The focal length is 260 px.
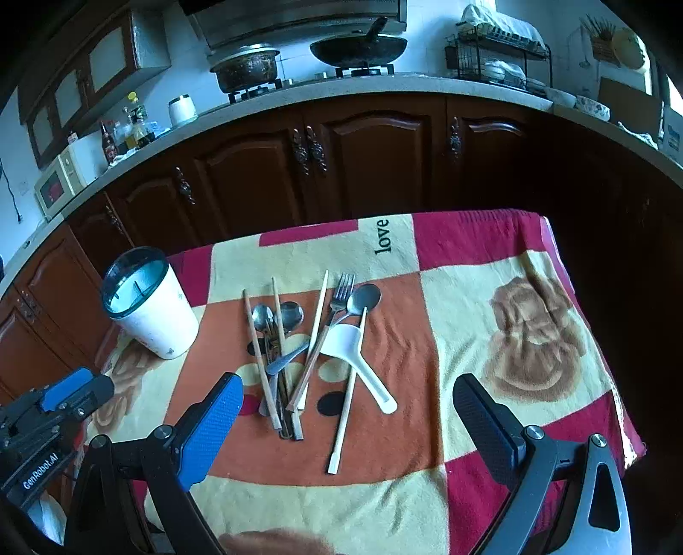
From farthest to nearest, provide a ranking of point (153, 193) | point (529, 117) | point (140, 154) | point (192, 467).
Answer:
point (153, 193) → point (140, 154) → point (529, 117) → point (192, 467)

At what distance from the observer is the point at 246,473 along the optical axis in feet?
0.708

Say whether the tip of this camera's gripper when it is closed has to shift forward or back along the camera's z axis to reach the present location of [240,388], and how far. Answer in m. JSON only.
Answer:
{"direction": "back", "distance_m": 0.020}

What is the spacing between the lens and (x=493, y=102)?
1.642 feet

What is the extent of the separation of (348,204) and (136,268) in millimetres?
630

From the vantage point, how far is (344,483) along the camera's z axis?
0.666ft

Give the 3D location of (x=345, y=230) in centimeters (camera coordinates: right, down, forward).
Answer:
(0.3, -11.1, 39.4)

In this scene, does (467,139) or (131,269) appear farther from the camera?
(467,139)

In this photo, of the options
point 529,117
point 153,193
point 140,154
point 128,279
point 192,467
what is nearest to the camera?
point 192,467

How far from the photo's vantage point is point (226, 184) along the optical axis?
2.300 feet

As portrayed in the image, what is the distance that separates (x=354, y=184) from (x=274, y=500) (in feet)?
2.521

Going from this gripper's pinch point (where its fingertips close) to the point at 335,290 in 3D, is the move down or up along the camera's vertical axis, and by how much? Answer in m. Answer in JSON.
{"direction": "up", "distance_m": 0.055}

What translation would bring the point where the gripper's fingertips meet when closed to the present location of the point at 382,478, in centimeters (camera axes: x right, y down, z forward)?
(3.4, 12.4, 7.3)

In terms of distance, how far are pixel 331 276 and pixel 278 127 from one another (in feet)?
1.679

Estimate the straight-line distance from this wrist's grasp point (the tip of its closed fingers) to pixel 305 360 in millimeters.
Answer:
182

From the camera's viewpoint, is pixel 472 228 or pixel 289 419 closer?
pixel 289 419

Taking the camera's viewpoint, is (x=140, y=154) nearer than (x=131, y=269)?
No

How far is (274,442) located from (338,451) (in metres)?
0.068

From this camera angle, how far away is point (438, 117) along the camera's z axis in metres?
0.563

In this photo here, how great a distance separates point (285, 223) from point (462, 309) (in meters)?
0.668

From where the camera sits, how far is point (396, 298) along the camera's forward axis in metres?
0.350

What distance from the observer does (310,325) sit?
341 mm

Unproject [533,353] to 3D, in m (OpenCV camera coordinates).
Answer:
(0.228, 0.060, 0.253)

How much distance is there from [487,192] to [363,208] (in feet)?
1.393

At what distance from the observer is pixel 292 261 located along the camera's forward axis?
0.398 metres

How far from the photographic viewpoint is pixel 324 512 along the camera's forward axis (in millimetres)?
185

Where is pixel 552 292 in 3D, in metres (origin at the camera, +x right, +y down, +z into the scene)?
(0.312, -0.016, 0.304)
